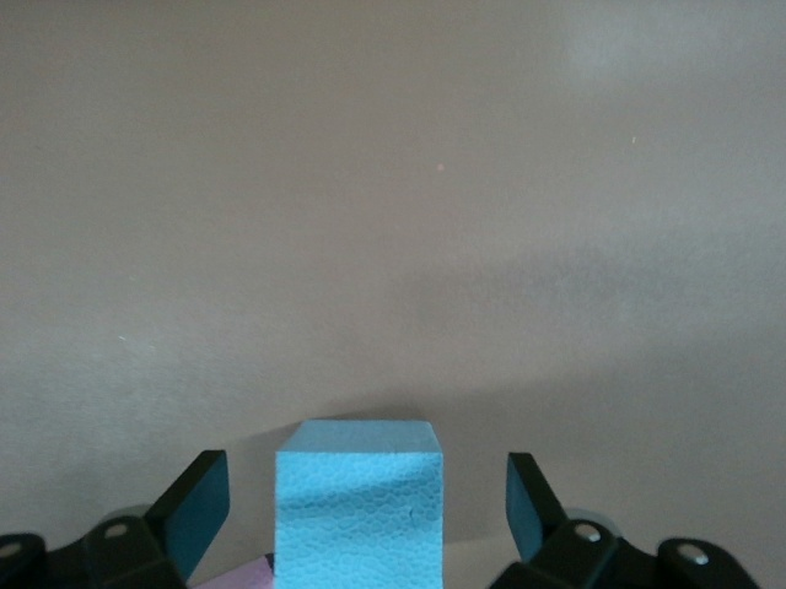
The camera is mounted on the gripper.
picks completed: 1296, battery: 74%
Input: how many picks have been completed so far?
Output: 1296 picks have been completed.
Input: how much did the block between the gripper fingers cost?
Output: can't tell from the photo
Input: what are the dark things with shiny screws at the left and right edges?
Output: the gripper's fingers
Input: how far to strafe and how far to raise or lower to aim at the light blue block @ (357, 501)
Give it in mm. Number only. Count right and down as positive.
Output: (-3, +8)
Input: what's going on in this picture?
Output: a robot gripper with two black fingers is open around a light blue textured block on a plain grey surface, with a bit of something purple peeking out beside it.
